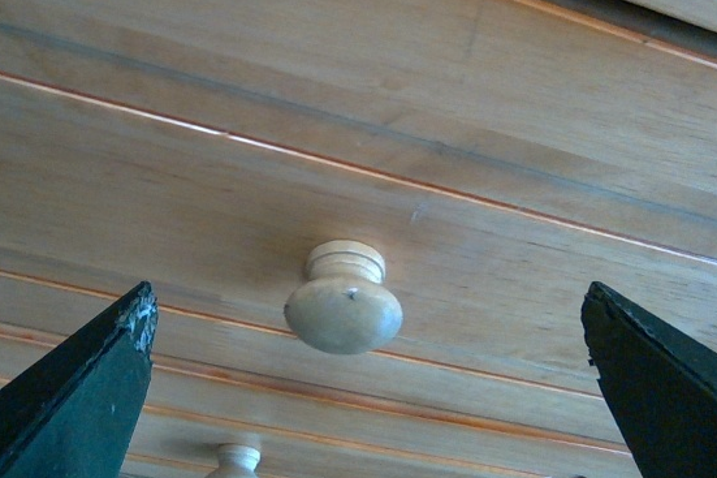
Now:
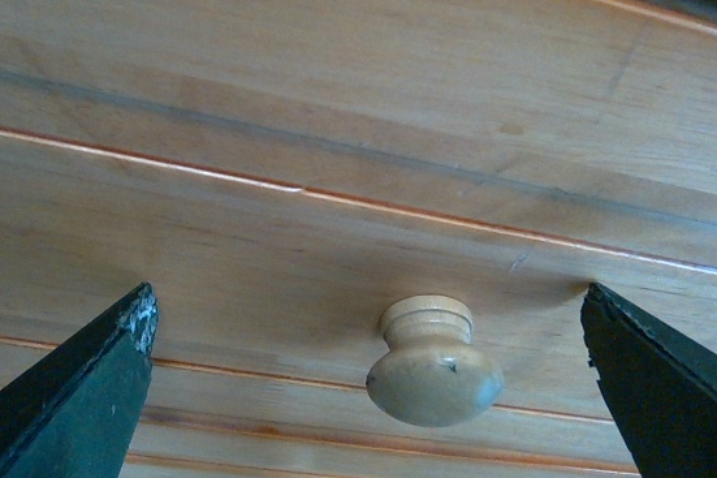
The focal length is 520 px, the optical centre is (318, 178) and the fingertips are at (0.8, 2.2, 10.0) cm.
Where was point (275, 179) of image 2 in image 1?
[203, 122]
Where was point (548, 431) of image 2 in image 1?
[475, 391]
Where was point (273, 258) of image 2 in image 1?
[208, 197]
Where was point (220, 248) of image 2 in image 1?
[162, 185]
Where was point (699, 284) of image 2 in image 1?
[578, 241]
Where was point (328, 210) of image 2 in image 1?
[249, 153]
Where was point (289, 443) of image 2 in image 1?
[241, 390]
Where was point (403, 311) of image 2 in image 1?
[321, 253]
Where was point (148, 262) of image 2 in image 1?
[103, 196]
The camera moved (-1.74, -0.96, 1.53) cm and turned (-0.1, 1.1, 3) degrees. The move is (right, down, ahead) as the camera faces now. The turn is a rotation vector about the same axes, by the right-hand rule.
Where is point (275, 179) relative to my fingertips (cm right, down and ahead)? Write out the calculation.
In image 1: (203, 122)
Lens distortion: small
Corrected for the turn = (203, 122) rotated by (0.1, -1.1, -3) degrees = (190, 127)
Disparity in x = 190 - 275 = -85 px
Pixels from centre = 190 - 318 = -128 px
Depth = (focal length × move right - pixels from centre × move ahead) / disparity = (520 × (-1.74) - (-128) × 1.53) / (-85) = (-904.8 - (-195.84)) / (-85) = -708.96 / (-85) = 8.3 cm
Right of the camera = (x - centre x) × depth / focal length = (275 - 318) × 8.3 / 520 = -0.7 cm
Down from the camera = (y - centre y) × depth / focal length = (179 - 178) × 8.3 / 520 = 0.0 cm
From the fingertips = (right, down, depth) - fingertips = (-0.7, 0.0, 8.3) - (0.8, 2.2, 10.0) = (-1.5, -2.2, -1.7) cm
Between the fingers? no
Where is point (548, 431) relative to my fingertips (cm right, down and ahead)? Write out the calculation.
In image 1: (475, 391)
Lens distortion: small
Corrected for the turn = (475, 391) rotated by (0.1, -1.1, -3) degrees = (475, 381)
Disparity in x = 475 - 548 = -73 px
Pixels from centre = 475 - 318 = 157 px
Depth = (focal length × move right - pixels from centre × move ahead) / disparity = (520 × (-1.74) - 157 × 1.53) / (-73) = (-904.8 - 240.21) / (-73) = -1145.01 / (-73) = 15.7 cm
Right of the camera = (x - centre x) × depth / focal length = (548 - 318) × 15.7 / 520 = 6.9 cm
Down from the camera = (y - centre y) × depth / focal length = (431 - 178) × 15.7 / 520 = 7.6 cm
From the fingertips = (right, down, depth) - fingertips = (6.9, 7.6, 15.7) - (0.8, 2.2, 10.0) = (6.1, 5.4, 5.7) cm
Between the fingers? no
